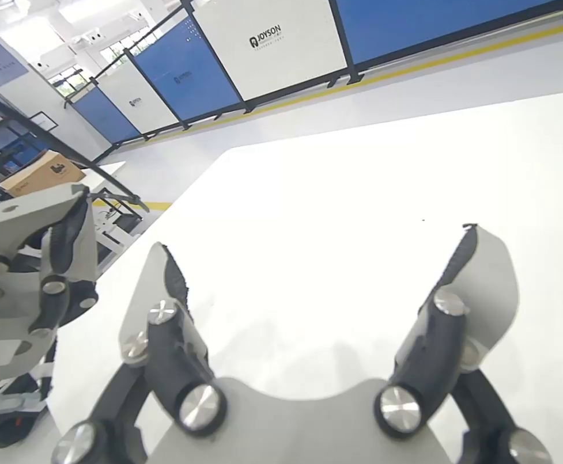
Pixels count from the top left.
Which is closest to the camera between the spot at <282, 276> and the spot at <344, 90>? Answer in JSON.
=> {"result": "spot at <282, 276>"}
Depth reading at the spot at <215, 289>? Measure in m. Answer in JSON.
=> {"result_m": 0.4}
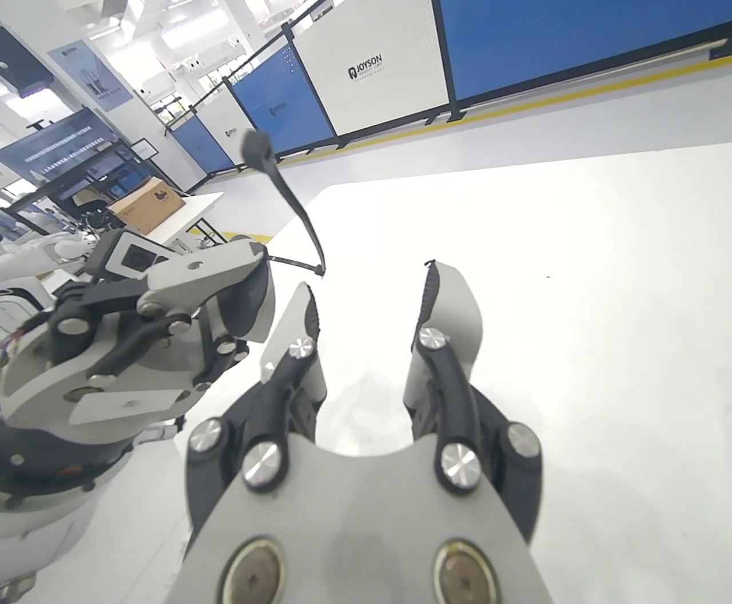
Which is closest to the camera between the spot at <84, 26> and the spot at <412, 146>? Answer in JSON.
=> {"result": "spot at <412, 146>"}
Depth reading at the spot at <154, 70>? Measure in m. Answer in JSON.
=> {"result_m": 3.9}
